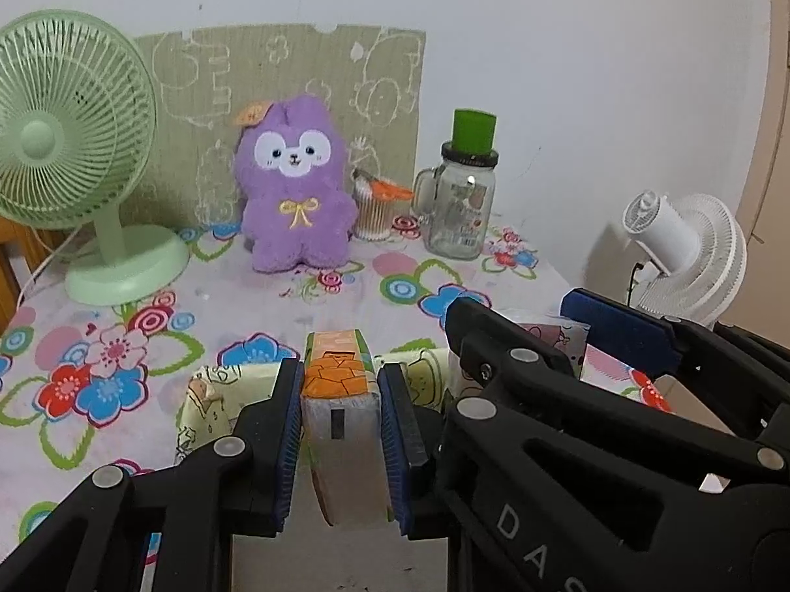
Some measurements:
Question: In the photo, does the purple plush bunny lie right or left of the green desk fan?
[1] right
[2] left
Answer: 1

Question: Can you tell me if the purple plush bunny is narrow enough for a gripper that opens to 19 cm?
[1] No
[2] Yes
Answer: 2

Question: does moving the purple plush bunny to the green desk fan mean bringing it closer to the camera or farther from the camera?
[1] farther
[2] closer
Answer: 2

